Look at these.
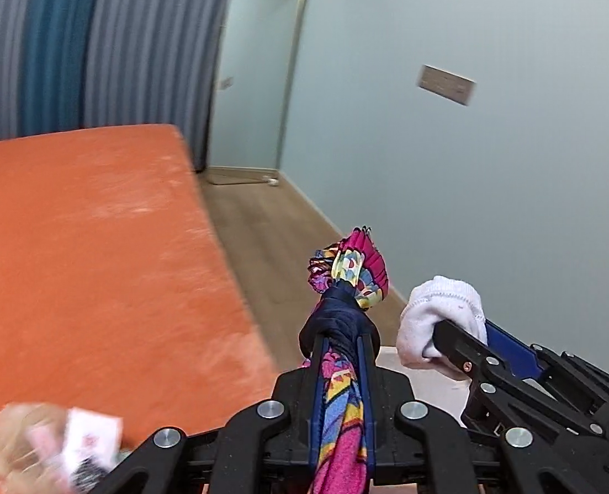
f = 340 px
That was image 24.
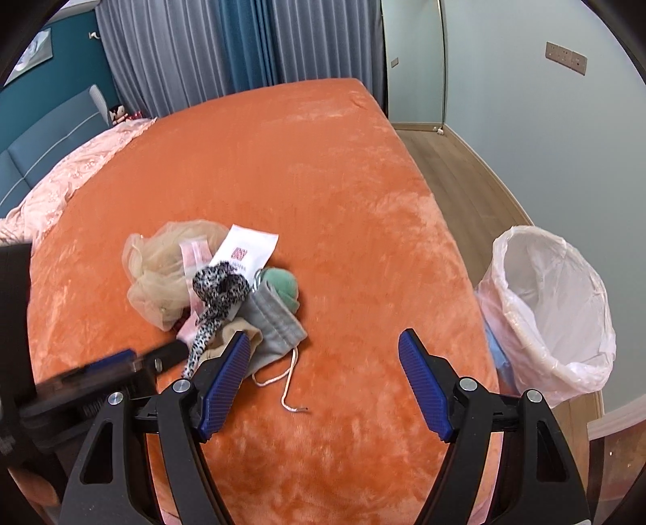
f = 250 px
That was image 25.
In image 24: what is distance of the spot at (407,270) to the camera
130.2 cm
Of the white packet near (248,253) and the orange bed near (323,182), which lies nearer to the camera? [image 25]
the white packet
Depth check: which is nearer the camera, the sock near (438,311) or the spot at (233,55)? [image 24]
the sock near (438,311)
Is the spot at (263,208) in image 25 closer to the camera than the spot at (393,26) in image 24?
yep
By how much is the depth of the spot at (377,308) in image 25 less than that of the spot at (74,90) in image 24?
113.8 cm
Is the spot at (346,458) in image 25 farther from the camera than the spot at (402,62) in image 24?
nope
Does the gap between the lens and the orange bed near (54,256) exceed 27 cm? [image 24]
yep
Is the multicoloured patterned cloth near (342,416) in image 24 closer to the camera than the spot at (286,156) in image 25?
yep
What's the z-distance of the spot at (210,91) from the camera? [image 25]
148.3 cm
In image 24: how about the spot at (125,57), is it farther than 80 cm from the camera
yep
